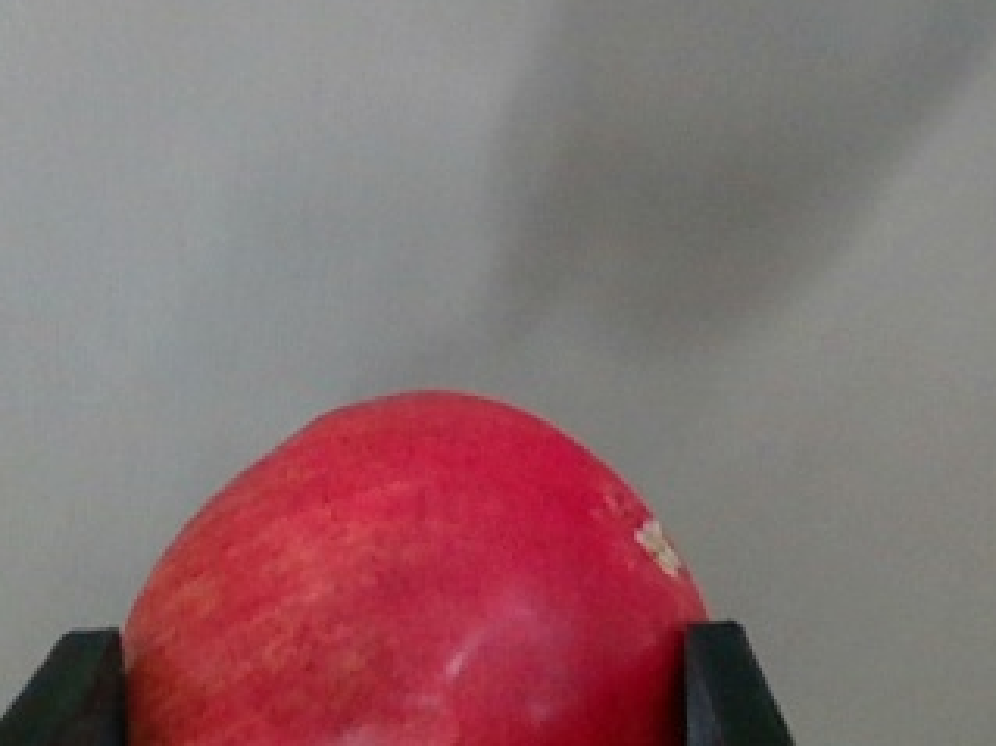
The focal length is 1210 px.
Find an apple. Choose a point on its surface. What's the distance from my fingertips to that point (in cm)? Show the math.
Where the fingertips would meet: pixel (402, 666), depth ≈ 16.4 cm
Apple: pixel (401, 650), depth ≈ 12.7 cm
Ahead = object depth - fingertip depth = 12.7 - 16.4 = -3.7 cm
Right of the fingertips ≈ 0.2 cm
Down from the fingertips ≈ -1.5 cm
Distance = sqrt(ahead^2 + right^2 + down^2) = sqrt((-3.7)^2 + 0.2^2 + (-1.5)^2) = 4.0 cm
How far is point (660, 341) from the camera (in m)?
0.280
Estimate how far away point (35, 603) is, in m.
0.314
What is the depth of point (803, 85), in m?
0.261
